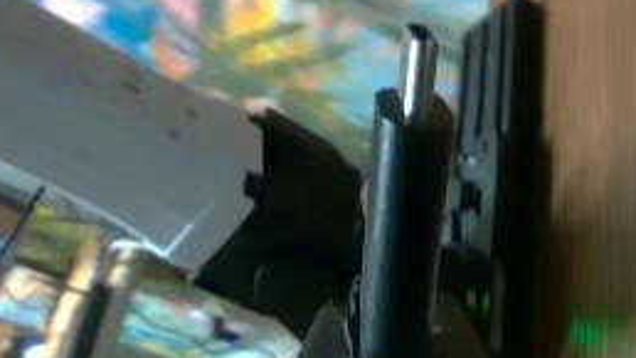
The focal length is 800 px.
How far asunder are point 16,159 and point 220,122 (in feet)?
0.269

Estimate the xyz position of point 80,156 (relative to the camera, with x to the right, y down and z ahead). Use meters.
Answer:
(-0.091, -0.009, 0.316)

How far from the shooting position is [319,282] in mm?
356

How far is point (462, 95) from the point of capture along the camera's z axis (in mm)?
515

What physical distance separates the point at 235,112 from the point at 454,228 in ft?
0.499

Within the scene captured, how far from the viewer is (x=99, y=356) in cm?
152.4

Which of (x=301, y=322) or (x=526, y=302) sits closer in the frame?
(x=301, y=322)

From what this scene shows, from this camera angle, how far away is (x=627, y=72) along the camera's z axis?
398mm

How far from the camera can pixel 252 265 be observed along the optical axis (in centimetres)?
34.6

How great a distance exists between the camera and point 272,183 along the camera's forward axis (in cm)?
34.8

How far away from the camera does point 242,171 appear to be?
1.122 ft

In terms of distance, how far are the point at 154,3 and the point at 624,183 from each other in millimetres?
1005

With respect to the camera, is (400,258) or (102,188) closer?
(400,258)

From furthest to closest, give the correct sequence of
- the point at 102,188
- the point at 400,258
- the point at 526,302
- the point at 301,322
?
1. the point at 526,302
2. the point at 301,322
3. the point at 102,188
4. the point at 400,258

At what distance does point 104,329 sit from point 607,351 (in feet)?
4.282

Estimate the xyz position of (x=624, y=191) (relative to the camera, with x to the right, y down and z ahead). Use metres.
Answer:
(0.145, 0.006, 0.374)

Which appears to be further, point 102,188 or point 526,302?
point 526,302

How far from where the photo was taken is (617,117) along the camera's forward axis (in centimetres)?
39.3

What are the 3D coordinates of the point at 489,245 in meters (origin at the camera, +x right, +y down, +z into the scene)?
(0.088, 0.033, 0.412)

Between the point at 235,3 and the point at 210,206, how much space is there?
922mm

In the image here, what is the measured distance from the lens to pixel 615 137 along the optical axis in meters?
0.391

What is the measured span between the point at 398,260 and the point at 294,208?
0.265m

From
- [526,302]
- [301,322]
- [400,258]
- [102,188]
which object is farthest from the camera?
[526,302]
